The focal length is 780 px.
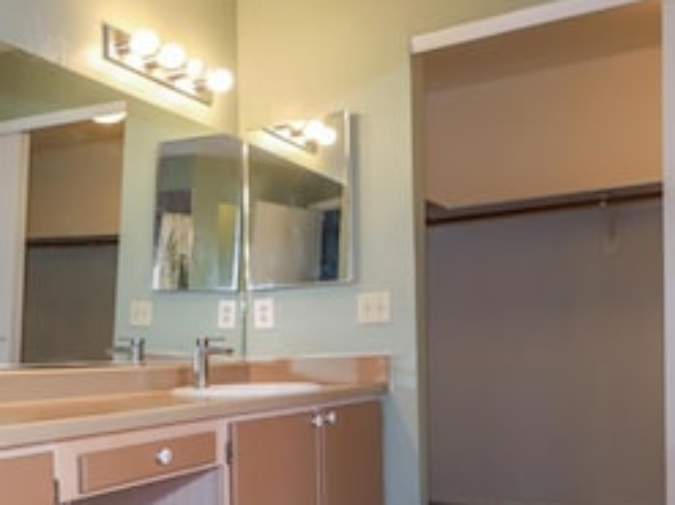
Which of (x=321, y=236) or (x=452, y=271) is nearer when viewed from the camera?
(x=321, y=236)

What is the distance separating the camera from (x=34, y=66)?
2141 mm

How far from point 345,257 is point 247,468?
3.71 feet

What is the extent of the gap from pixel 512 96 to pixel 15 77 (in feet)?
9.91

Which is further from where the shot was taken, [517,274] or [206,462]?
[517,274]

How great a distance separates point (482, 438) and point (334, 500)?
88.9 inches

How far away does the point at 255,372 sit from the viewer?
2.87m

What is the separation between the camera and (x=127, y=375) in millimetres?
2240

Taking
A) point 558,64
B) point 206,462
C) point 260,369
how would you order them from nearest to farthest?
point 206,462
point 260,369
point 558,64

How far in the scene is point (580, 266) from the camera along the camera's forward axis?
446 cm

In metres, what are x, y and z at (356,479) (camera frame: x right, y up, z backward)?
(0.05, -0.75, -2.56)

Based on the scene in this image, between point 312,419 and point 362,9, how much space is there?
1.55m

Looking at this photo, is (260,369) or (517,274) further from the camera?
(517,274)

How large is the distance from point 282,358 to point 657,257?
2237mm

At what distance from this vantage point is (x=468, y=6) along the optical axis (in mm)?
2927

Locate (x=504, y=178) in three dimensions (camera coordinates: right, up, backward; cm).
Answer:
(80, 34, -448)

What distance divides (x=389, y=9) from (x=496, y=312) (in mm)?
2083

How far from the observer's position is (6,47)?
6.69 ft

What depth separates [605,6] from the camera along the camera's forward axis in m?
2.78

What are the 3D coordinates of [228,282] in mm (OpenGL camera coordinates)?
(-428, -120, -2964)

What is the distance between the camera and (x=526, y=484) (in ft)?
14.4

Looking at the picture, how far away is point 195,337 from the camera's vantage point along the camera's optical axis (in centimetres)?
272

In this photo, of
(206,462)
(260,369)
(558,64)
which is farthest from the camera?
(558,64)
